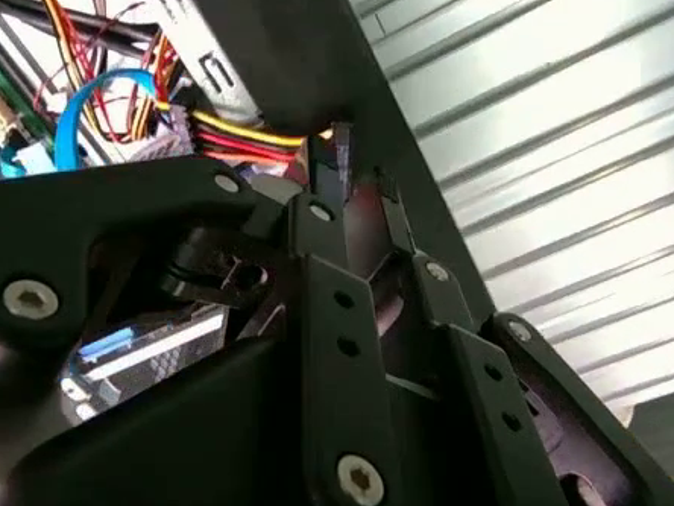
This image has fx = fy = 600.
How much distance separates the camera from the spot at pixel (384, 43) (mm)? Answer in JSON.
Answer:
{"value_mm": 331}
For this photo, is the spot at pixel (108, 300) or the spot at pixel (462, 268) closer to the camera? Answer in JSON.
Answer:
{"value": "spot at pixel (108, 300)"}
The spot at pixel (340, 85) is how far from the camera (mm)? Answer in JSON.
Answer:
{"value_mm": 167}
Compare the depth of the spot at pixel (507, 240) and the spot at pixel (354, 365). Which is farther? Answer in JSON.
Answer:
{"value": "spot at pixel (507, 240)"}
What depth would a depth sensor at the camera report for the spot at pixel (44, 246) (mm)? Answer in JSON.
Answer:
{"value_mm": 76}
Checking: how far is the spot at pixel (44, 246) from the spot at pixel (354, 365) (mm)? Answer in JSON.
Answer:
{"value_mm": 44}
